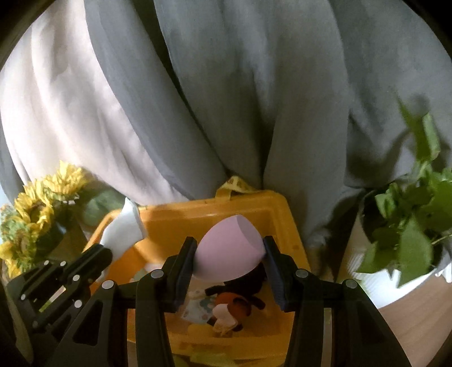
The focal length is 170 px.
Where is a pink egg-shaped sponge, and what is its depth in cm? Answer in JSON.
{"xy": [230, 254], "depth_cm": 9.7}
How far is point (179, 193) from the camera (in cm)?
34.6
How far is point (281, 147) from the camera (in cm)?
17.6
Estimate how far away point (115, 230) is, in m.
0.139
